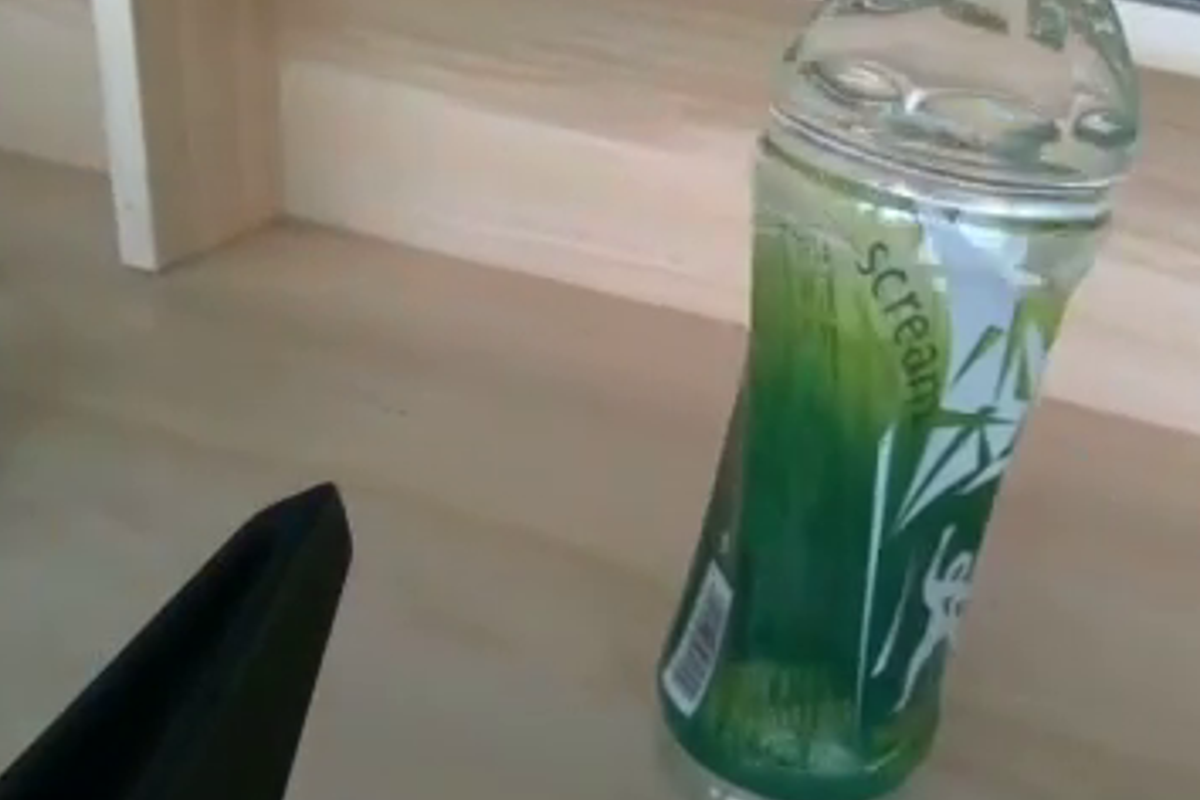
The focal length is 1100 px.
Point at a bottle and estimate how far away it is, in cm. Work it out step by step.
Position in the image: (893, 500)
Endpoints: (747, 338), (1028, 416)
Size in the image = √((1028 - 747)² + (416 - 338)²) = 292 px
True size ≈ 5.7 cm
Depth = focal length · true size / size in the image = 1100 · 5.7 / 292 = 21.5 cm
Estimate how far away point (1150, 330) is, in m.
0.49
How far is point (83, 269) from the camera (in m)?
0.48
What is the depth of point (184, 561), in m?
0.33
